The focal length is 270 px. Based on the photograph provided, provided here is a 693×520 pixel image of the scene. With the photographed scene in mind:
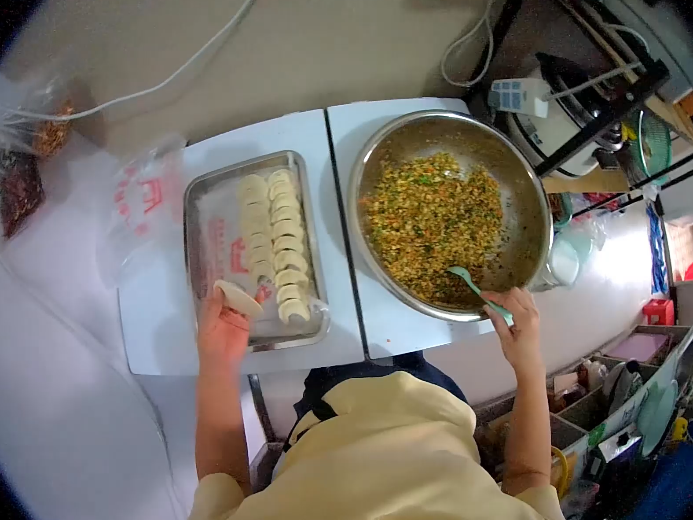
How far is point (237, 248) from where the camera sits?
0.49 metres

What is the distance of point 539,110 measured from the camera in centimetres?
32.9

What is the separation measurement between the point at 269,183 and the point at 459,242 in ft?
1.22

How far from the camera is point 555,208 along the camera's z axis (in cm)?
83.4

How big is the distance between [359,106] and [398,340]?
1.589 ft

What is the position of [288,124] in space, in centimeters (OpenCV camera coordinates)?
(-13.0, -29.8, 53.4)

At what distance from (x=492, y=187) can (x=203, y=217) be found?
0.59 meters

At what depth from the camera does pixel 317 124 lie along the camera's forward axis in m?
0.53

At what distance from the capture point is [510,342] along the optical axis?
0.988 ft

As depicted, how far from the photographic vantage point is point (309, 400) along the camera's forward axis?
1.362 ft

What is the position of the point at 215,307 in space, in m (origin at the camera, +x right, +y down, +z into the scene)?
(-0.157, 0.056, 0.294)

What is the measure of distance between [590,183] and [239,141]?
960 millimetres

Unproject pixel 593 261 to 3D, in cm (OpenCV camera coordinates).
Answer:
(170.8, -0.4, 128.2)

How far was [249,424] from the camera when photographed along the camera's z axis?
108.3cm

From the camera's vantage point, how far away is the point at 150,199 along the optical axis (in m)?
0.49

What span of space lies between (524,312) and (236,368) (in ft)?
1.27

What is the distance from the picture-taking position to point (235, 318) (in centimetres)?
33.4
